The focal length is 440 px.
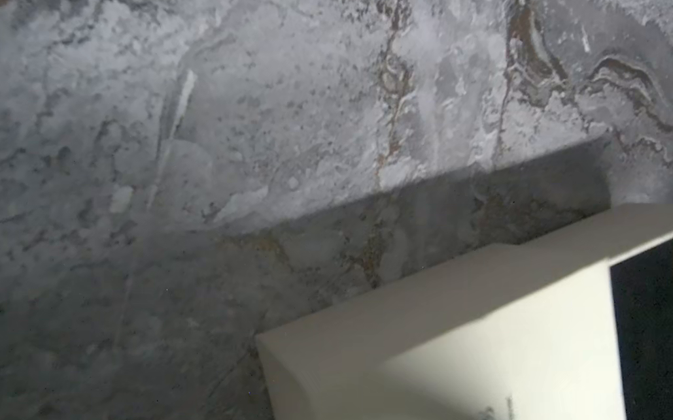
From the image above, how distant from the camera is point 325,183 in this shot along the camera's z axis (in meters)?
0.10

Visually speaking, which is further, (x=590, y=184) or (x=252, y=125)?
(x=590, y=184)

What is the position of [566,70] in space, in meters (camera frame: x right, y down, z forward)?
(0.065, -0.037, 0.131)

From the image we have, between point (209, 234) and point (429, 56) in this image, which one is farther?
point (429, 56)

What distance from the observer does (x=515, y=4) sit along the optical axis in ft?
0.40

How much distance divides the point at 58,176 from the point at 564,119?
129 millimetres

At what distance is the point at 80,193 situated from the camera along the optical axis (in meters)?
0.08

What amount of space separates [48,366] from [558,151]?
0.445 feet

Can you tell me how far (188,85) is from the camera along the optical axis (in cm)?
8.7

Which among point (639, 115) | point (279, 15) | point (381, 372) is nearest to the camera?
point (381, 372)

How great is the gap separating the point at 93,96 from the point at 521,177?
10.7cm

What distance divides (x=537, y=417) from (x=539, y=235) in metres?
0.06

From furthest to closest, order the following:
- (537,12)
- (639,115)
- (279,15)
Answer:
(639,115) > (537,12) > (279,15)

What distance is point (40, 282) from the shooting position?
0.08m

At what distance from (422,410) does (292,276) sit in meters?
0.04

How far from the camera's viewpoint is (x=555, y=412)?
0.298ft

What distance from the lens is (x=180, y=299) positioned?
86mm

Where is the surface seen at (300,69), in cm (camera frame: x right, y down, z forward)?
(-0.8, -2.8, 9.6)

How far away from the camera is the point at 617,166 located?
0.14 m

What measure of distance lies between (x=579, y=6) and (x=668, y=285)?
0.09m

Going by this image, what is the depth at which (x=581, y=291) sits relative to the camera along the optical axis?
0.10m

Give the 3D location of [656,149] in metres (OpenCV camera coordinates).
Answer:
(0.104, -0.018, 0.150)

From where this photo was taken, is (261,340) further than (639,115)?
No
